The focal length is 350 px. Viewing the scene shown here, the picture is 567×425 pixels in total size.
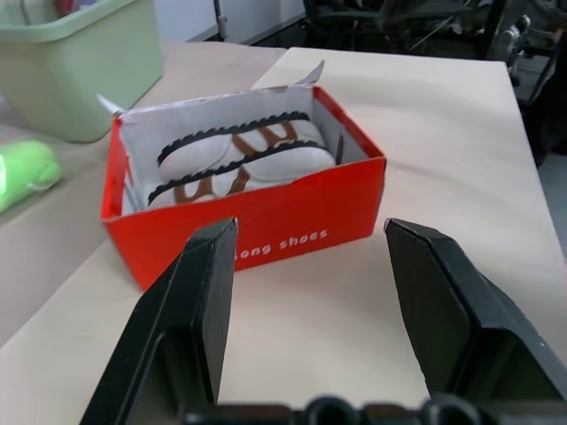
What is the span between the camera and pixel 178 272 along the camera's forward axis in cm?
7.0

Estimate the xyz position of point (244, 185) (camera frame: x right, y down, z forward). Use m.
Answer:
(-0.031, -0.022, 0.282)

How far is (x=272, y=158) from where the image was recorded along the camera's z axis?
294 millimetres

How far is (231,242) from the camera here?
94 mm

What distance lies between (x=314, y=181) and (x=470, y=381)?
17.6 centimetres

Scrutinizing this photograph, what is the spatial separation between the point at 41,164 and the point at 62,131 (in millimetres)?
112

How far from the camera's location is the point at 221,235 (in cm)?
8.3

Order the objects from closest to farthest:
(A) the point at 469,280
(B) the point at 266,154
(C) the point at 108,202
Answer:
(A) the point at 469,280 → (C) the point at 108,202 → (B) the point at 266,154

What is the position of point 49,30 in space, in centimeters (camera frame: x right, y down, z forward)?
(-23.5, -18.3, 34.8)

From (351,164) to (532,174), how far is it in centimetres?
25.0

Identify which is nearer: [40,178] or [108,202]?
[108,202]

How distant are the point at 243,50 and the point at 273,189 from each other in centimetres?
56.9

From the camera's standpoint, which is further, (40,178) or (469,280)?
(40,178)

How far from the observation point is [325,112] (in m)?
0.33

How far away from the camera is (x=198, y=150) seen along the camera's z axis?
31.3cm

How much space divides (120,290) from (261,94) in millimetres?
210

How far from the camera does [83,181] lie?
0.38 metres

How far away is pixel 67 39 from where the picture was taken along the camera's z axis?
35.8cm

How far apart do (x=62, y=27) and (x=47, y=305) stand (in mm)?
276

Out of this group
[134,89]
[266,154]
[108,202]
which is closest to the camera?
[108,202]

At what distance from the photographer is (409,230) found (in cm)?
8.7

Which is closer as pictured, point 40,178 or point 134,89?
point 40,178

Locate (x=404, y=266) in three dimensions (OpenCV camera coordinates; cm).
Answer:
(3.1, 1.4, 9.0)
